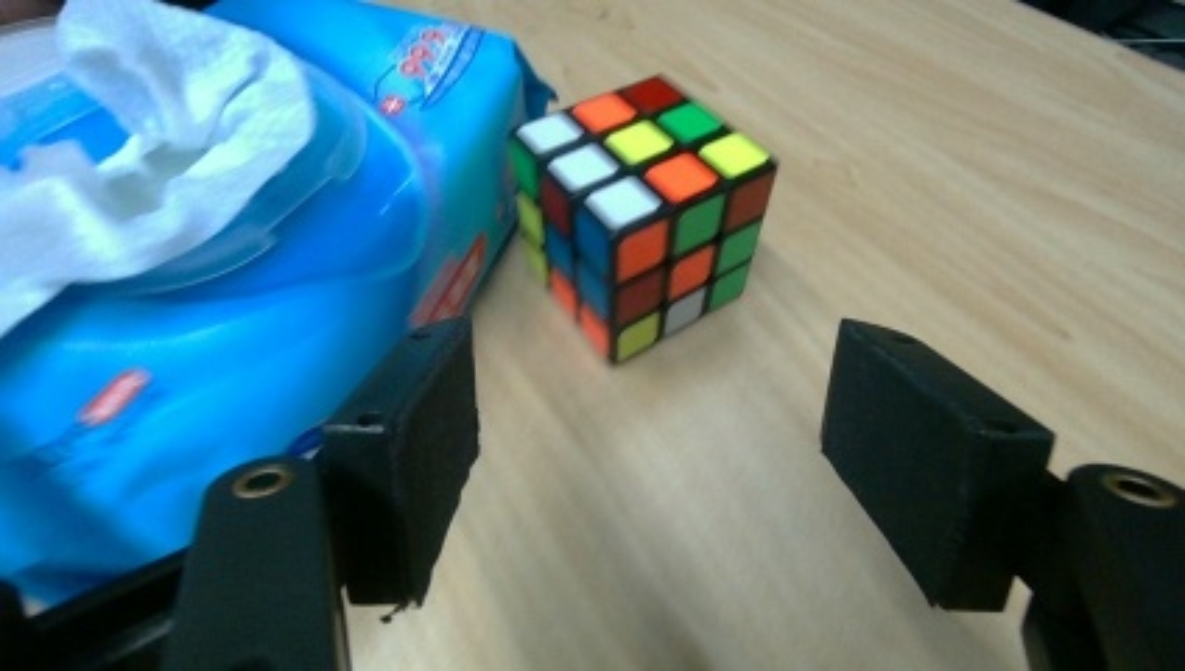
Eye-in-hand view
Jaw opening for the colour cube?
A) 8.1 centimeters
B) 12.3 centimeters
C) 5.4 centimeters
A
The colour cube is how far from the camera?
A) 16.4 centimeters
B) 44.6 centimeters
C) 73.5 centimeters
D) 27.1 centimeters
A
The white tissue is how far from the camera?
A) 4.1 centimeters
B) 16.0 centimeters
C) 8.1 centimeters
B
